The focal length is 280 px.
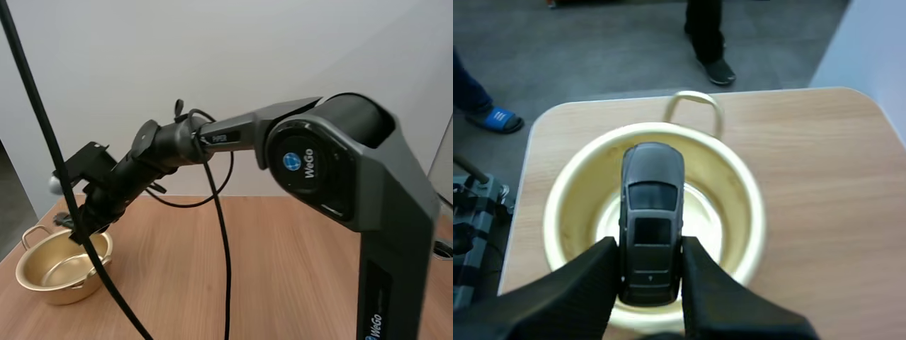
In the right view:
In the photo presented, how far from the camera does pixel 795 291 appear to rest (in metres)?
0.245

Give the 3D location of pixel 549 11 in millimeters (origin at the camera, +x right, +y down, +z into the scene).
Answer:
(-824, -1005, 1691)

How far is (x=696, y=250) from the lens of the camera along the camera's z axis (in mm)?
101

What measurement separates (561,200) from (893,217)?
0.323 metres

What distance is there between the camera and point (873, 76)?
39.2 cm

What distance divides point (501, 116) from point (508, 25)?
2.490 ft

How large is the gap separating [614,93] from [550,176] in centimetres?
116.0

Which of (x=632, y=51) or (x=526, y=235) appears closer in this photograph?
(x=526, y=235)

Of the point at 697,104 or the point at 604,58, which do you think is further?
the point at 604,58

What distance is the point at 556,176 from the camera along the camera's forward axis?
0.986ft

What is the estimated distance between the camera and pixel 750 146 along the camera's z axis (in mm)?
321

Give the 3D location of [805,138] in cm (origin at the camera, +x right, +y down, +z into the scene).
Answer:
(15.0, -4.2, 33.0)

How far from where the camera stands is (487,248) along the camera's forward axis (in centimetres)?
98.0

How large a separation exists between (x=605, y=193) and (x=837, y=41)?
46.4 cm

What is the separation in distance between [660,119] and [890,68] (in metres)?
0.312

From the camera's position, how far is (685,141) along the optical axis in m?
0.246

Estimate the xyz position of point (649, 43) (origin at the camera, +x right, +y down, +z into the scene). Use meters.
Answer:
(-0.181, -0.733, 1.556)

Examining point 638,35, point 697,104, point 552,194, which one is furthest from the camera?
point 638,35

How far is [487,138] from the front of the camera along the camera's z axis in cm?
124.5

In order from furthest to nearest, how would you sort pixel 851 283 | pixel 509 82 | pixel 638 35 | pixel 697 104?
pixel 638 35 → pixel 509 82 → pixel 697 104 → pixel 851 283

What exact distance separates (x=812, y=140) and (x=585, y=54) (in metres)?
1.500

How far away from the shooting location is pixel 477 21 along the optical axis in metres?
1.634

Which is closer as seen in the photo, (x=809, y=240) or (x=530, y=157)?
(x=809, y=240)
